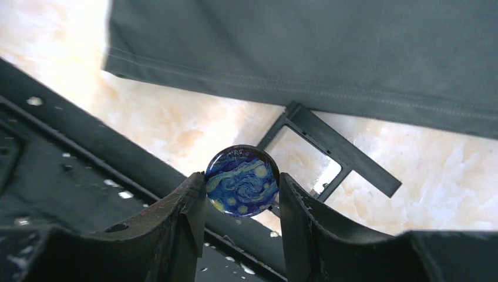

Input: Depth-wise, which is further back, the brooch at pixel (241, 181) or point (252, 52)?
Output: Point (252, 52)
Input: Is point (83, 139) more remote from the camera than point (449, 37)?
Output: Yes
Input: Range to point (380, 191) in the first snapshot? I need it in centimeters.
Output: About 20.2 cm
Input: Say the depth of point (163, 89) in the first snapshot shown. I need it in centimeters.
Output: About 20.8 cm
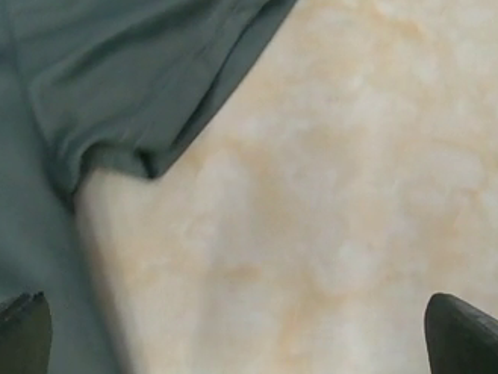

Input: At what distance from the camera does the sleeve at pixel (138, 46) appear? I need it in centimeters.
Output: About 30.7 cm
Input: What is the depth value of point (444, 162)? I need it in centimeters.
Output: About 29.3 cm
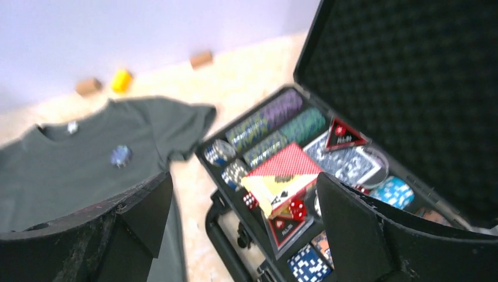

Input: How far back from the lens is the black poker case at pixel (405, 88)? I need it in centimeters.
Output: About 30.8 cm
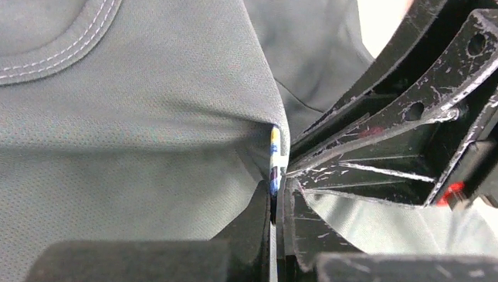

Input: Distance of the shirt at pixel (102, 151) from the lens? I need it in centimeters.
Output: About 13.9 cm
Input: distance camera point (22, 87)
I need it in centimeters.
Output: About 13.3 cm
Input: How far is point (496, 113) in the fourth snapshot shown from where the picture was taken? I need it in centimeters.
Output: About 12.1 cm
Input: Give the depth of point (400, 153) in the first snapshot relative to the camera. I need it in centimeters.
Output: About 19.8 cm
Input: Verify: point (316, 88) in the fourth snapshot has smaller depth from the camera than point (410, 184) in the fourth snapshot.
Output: No
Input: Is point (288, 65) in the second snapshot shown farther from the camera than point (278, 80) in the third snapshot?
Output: No
